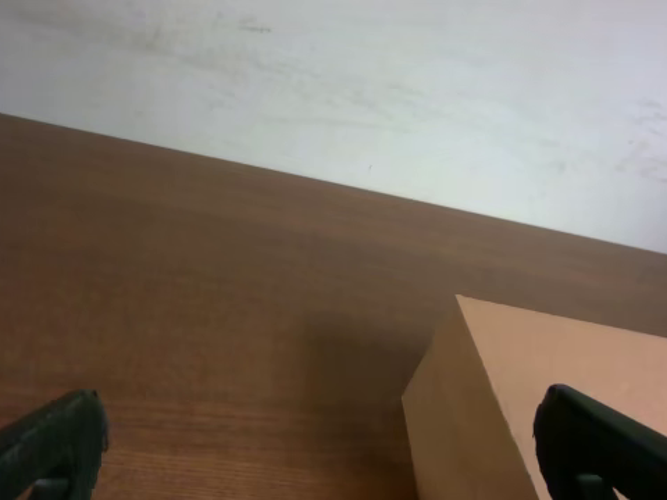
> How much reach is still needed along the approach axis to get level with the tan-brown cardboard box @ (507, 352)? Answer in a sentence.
The tan-brown cardboard box @ (507, 352) is 0.123 meters ahead.
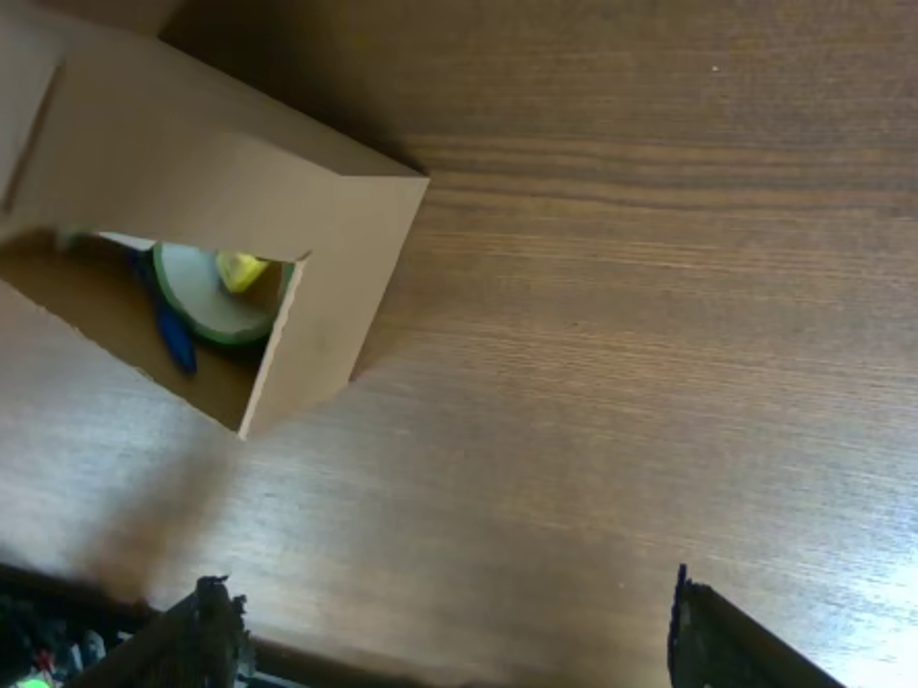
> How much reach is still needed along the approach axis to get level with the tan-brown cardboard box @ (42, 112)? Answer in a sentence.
The tan-brown cardboard box @ (42, 112) is 0.089 meters ahead.
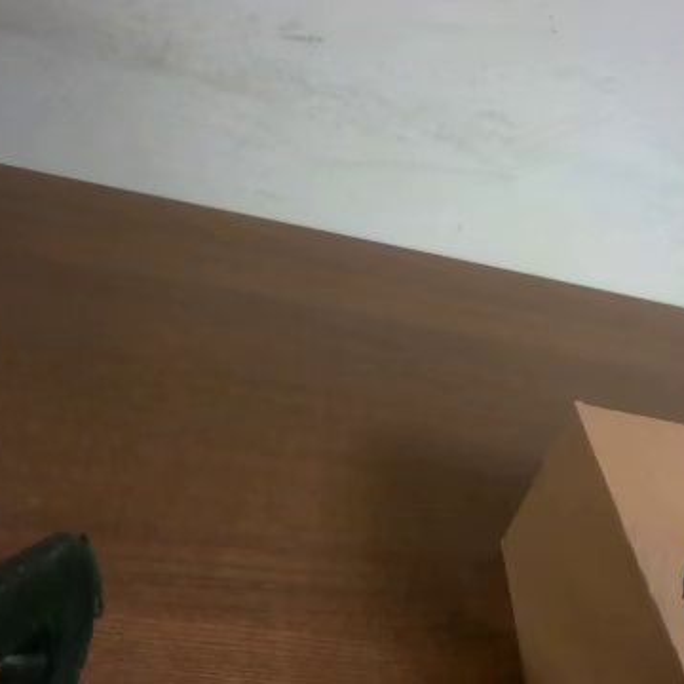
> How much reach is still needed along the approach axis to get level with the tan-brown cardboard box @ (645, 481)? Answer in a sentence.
The tan-brown cardboard box @ (645, 481) is 0.124 meters ahead.
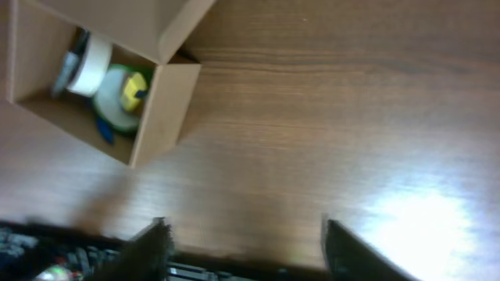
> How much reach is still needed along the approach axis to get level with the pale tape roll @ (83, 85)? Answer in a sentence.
The pale tape roll @ (83, 85) is 0.235 meters ahead.
